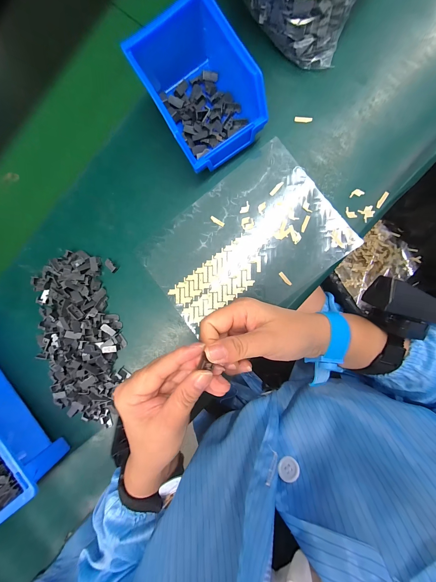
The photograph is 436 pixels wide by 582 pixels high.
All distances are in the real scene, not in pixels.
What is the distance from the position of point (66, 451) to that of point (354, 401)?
40.4 cm

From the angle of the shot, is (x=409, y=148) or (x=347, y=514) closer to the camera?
(x=347, y=514)

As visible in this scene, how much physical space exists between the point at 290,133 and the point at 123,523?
0.48 metres

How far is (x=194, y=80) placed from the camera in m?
0.30

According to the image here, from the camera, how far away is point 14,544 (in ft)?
1.26

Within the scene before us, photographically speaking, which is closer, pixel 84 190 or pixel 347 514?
pixel 347 514

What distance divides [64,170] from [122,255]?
231mm

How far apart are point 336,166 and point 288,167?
0.205ft

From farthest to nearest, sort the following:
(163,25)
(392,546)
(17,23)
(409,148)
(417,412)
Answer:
1. (17,23)
2. (409,148)
3. (163,25)
4. (417,412)
5. (392,546)

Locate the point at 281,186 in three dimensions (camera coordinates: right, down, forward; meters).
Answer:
(0.084, -0.140, 0.300)

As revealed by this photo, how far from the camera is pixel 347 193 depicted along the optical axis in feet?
0.96

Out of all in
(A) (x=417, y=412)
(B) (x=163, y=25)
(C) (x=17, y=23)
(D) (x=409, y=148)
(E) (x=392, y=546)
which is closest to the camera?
(E) (x=392, y=546)

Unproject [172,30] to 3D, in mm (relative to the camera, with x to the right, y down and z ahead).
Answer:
(-51, -292, 253)

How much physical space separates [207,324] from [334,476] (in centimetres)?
16.0

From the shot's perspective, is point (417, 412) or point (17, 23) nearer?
point (417, 412)

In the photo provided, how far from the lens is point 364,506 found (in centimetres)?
15.8

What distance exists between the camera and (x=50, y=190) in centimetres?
39.9

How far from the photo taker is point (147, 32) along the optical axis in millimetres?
241

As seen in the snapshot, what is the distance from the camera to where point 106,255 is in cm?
33.2

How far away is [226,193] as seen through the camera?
1.013 ft

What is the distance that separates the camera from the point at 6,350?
0.35 metres

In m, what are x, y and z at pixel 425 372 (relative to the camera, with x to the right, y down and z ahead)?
(0.190, 0.074, 0.205)

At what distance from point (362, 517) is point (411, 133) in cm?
40.7
